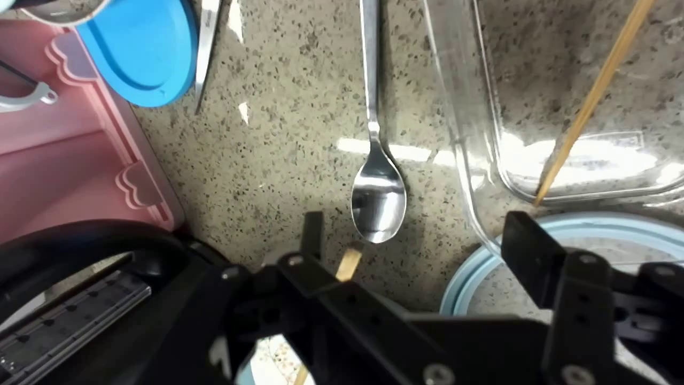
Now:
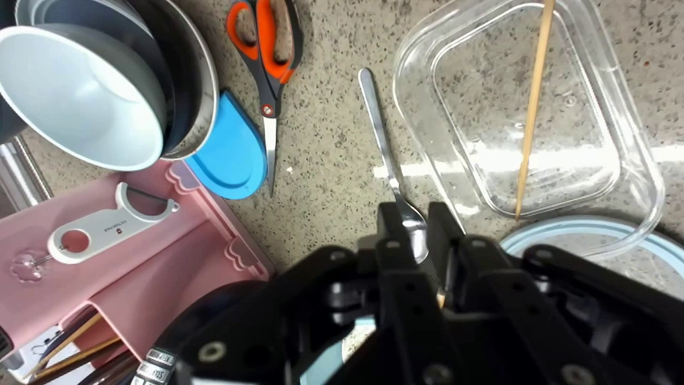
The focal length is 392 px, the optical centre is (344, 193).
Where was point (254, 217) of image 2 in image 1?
[168, 140]
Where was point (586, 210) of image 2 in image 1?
[639, 209]
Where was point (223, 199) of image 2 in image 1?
[129, 104]
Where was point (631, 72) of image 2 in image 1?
out of view
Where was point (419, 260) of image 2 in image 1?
[386, 234]
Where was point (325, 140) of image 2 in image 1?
[287, 41]
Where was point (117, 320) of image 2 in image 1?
out of view
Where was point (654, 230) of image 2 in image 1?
out of view
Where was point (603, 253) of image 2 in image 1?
hidden
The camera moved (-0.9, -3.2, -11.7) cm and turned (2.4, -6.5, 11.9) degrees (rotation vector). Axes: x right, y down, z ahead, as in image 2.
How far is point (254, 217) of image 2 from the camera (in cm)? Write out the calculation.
Same point in image 1: (168, 140)
Lens distortion: small
With the camera's turn undone = (168, 140) rotated by (-2.4, 6.5, -11.9) degrees = (214, 190)
Shift in x = 214 − 254 = -40 px
Pixels from centre = 214 − 344 = -130 px
Depth = (focal length × move right − pixels from centre × move ahead) / shift = (392 × (-0.9) − (-130) × (-11.7)) / (-40) = (-352.8 − 1521) / (-40) = -1873.8 / (-40) = 46.8 cm
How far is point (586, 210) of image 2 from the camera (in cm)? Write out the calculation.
Same point in image 1: (639, 209)
Lens distortion: small
With the camera's turn undone = (639, 209) rotated by (-2.4, 6.5, -11.9) degrees = (713, 156)
Shift in x = 713 − 586 = 127 px
Pixels from centre = 713 − 344 = 369 px
Depth = (focal length × move right − pixels from centre × move ahead) / shift = (392 × (-0.9) − 369 × (-11.7)) / 127 = (-352.8 − (-4317.3)) / 127 = 3964.5 / 127 = 31.2 cm
